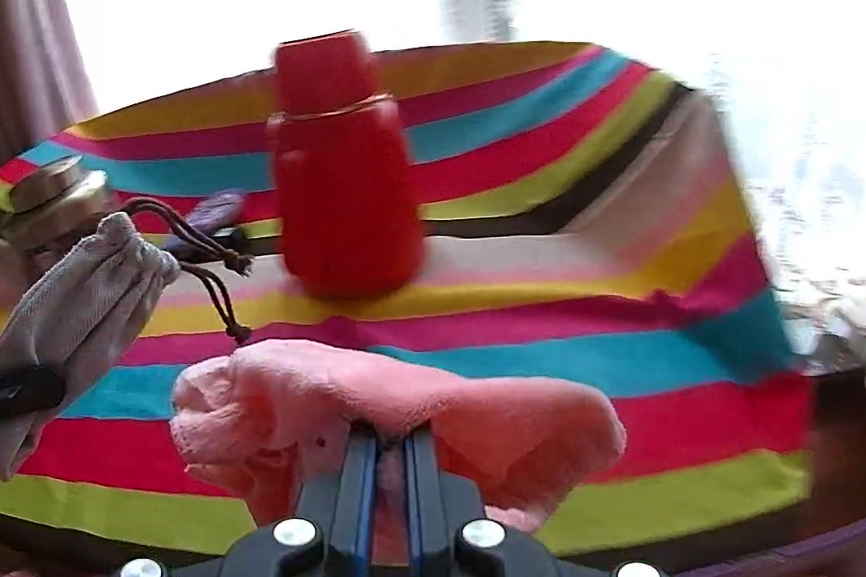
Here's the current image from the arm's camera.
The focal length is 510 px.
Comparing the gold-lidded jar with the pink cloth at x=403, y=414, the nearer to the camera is the pink cloth.
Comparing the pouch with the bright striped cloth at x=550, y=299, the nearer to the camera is the pouch.
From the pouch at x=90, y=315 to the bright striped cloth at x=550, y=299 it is thirty-three centimetres.
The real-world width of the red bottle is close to eleven centimetres.
